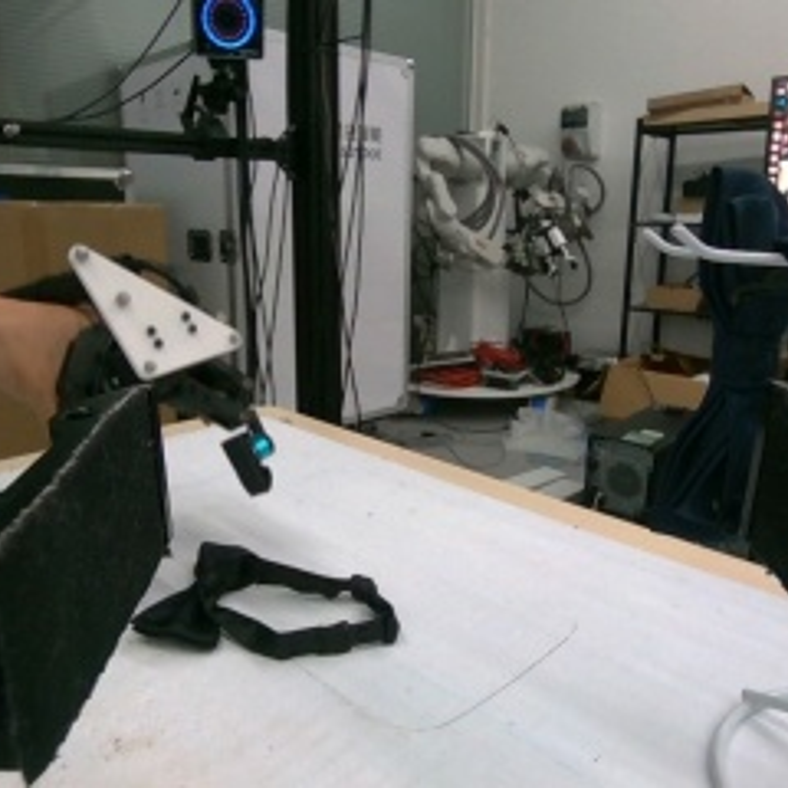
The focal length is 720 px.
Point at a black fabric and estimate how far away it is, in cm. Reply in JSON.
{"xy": [188, 618], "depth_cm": 36.9}
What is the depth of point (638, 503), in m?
1.650
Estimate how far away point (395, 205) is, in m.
2.589
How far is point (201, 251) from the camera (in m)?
2.432
